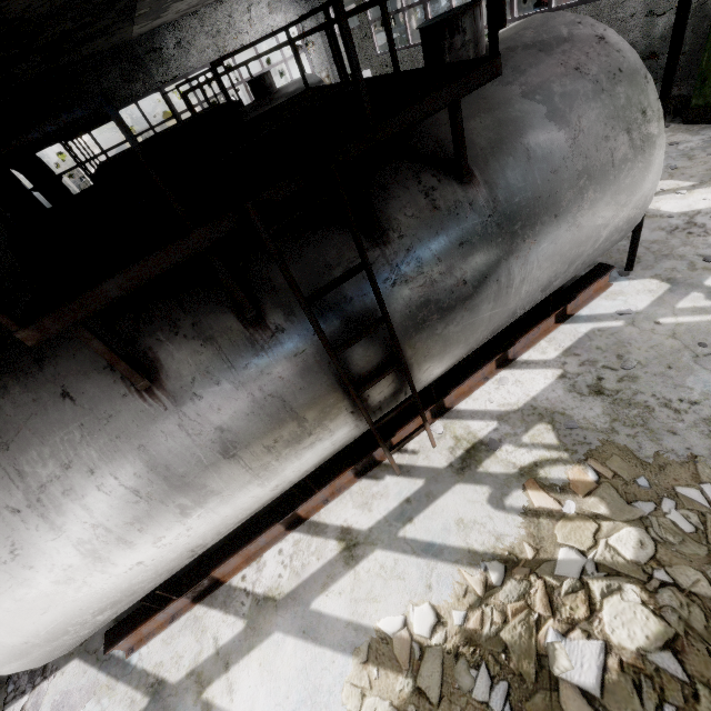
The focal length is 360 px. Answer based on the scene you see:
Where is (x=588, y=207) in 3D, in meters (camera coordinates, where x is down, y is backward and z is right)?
(-1.71, -4.09, 2.68)

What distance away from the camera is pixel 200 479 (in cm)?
326

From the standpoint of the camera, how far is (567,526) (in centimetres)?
385

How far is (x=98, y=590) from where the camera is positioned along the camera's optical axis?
3.30 metres

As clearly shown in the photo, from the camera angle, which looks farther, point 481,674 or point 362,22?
point 362,22

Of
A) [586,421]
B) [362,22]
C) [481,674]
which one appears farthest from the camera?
[362,22]

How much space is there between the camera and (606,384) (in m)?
4.84

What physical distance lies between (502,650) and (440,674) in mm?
651

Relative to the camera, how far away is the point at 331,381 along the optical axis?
3475mm

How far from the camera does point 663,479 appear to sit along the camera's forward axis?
12.7 ft

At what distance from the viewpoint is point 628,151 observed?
4062mm

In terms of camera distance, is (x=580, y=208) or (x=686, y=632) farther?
(x=580, y=208)

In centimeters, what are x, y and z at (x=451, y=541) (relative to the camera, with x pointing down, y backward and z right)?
(219, -418, 113)

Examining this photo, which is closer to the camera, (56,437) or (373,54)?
(56,437)

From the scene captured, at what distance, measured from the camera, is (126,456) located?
297 centimetres

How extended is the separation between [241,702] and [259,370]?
366cm

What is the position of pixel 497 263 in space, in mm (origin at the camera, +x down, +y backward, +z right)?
(-984, -3818, 1521)

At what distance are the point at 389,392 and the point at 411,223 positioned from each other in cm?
179

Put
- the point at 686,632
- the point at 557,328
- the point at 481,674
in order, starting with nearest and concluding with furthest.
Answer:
the point at 686,632, the point at 481,674, the point at 557,328

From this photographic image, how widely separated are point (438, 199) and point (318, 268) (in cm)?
139

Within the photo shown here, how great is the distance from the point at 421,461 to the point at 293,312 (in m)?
2.97

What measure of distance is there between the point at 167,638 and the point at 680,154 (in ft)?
42.3

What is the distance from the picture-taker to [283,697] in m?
3.72
